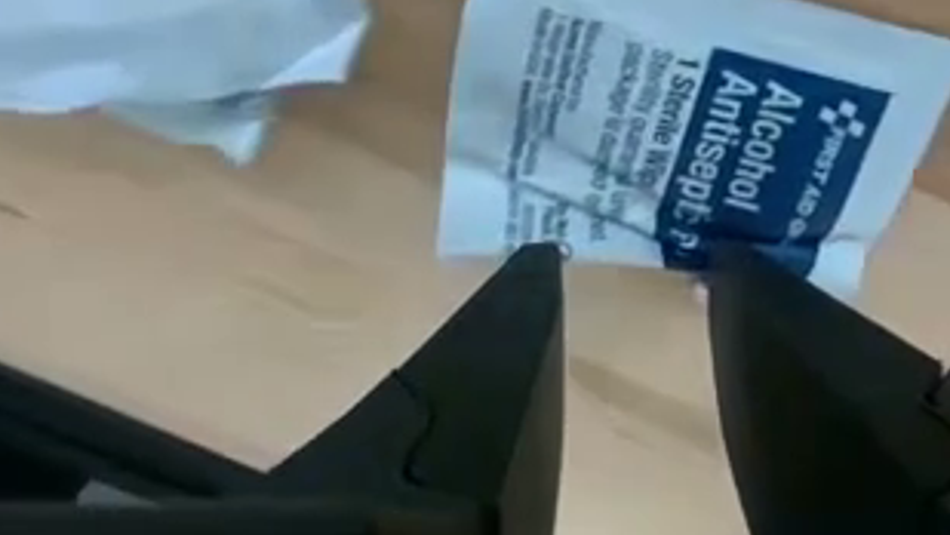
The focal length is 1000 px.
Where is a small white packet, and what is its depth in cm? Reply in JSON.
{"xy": [687, 115], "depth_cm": 10.7}
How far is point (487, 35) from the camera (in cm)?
10.6
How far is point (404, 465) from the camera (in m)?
0.061
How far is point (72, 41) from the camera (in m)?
0.104
